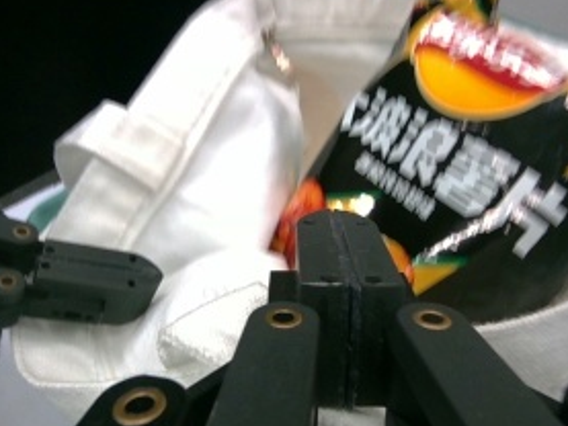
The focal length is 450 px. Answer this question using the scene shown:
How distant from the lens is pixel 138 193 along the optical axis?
18.8 centimetres

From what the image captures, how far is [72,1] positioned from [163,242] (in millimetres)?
1060

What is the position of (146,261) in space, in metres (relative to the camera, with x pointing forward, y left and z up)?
(0.162, 0.049, -0.017)

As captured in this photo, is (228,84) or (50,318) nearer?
(50,318)

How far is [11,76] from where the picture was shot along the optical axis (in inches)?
41.05

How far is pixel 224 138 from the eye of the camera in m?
0.204

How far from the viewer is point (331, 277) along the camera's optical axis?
0.265 ft

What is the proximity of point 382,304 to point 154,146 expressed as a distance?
14.3 centimetres

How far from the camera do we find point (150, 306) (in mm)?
156

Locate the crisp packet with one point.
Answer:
[499,189]

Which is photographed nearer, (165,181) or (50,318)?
(50,318)

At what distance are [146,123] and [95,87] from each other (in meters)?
1.131

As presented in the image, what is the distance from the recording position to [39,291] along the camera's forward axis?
143 millimetres

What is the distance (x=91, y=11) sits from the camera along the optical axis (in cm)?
106.0

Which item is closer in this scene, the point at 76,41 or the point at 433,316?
the point at 433,316

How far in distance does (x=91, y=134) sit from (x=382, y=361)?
0.507 ft

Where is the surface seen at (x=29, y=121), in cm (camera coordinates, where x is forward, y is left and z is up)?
(114.0, 64.2, 23.1)

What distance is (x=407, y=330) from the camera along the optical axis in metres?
0.066
